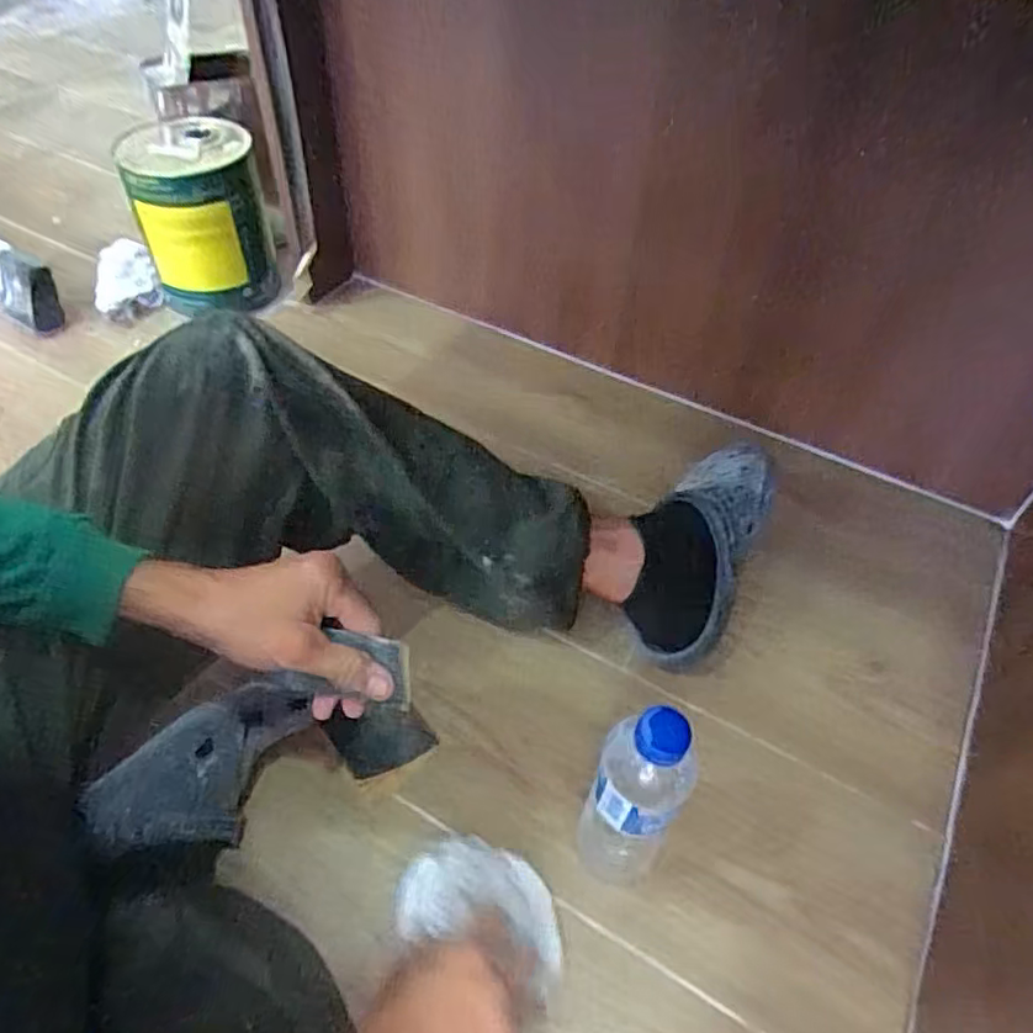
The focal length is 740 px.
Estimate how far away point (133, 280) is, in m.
0.986
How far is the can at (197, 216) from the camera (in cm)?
93.9
